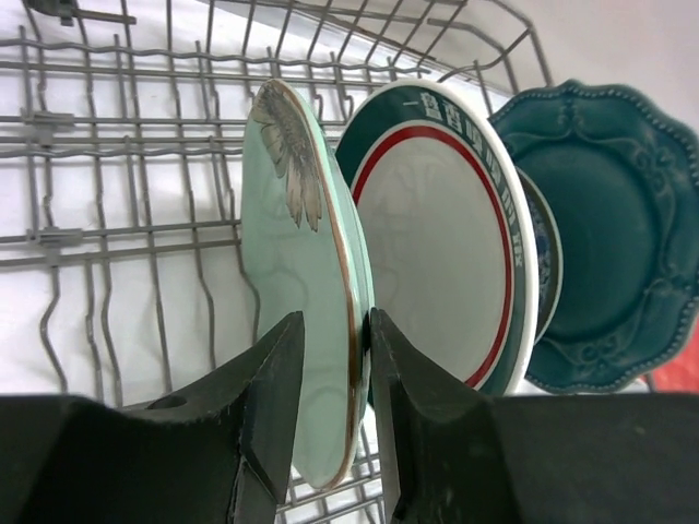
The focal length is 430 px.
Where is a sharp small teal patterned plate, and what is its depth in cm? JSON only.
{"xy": [609, 161], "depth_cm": 25.4}
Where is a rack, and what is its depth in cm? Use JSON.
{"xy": [129, 295], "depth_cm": 28.3}
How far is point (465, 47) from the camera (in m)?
0.423
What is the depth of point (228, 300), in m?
0.306
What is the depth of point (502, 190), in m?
0.171
